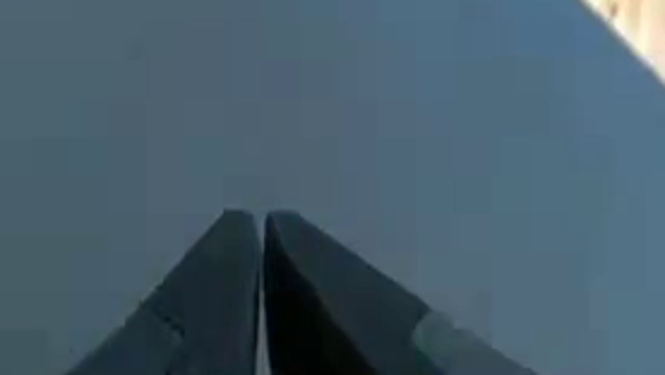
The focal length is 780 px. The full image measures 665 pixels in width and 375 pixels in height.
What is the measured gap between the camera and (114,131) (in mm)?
155

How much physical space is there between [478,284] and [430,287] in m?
0.01

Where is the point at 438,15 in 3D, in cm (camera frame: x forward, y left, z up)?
(20.5, -2.6, 4.4)

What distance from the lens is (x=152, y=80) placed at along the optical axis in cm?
16.1

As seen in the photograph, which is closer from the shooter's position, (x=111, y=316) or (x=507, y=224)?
(x=111, y=316)

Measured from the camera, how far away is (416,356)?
0.07 meters

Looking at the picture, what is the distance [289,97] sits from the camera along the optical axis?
17.6 centimetres

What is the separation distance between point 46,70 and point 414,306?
10.3 centimetres

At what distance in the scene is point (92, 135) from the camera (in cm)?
15.2

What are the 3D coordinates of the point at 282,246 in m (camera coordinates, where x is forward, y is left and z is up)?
(0.092, 0.006, -0.007)

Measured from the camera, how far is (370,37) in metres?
0.19

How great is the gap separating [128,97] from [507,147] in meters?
0.10

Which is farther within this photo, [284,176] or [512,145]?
[512,145]

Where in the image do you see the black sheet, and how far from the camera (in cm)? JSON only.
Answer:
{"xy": [114, 37], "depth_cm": 15.9}

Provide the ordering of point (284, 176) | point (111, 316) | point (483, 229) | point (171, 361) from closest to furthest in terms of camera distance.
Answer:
point (171, 361) < point (111, 316) < point (284, 176) < point (483, 229)

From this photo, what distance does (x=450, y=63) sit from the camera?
20.2 cm

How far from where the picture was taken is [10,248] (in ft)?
0.46

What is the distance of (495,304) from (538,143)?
1.78 inches
